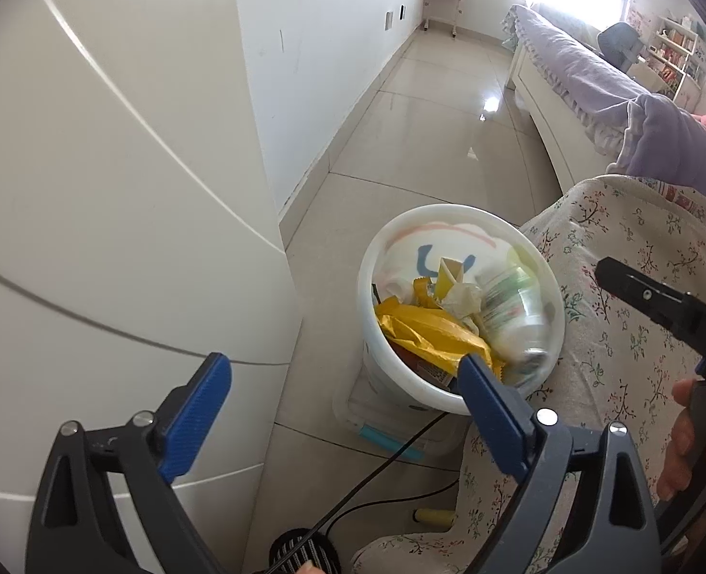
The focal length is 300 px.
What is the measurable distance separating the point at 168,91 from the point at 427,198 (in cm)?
68.5

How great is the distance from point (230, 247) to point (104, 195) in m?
0.125

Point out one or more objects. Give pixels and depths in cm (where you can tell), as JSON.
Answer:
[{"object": "tiled floor", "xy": [428, 133], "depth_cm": 86.5}, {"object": "bed", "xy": [572, 61]}, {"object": "white cabinet", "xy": [116, 214], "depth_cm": 9.1}, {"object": "black cable", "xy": [380, 469]}]

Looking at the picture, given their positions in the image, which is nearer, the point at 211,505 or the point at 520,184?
the point at 211,505

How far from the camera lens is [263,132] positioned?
388 millimetres

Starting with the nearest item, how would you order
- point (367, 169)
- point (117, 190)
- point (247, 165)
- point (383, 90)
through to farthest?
point (117, 190) → point (247, 165) → point (367, 169) → point (383, 90)

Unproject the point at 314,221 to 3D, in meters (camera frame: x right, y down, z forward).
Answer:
(-0.087, -0.147, 0.650)

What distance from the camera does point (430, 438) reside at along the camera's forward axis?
331 millimetres

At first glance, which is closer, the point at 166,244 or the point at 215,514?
the point at 166,244

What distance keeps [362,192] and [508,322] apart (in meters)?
0.544

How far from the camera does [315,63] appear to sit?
0.449 meters

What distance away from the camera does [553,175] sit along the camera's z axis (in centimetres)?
82.8

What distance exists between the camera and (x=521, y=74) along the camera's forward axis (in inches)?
40.21

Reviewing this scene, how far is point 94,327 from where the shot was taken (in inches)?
3.46

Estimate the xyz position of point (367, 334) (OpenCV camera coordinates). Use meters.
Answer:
(0.010, 0.033, 0.205)

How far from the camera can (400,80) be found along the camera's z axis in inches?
42.93

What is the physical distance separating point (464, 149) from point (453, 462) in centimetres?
87.5

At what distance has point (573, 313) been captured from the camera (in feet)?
0.682
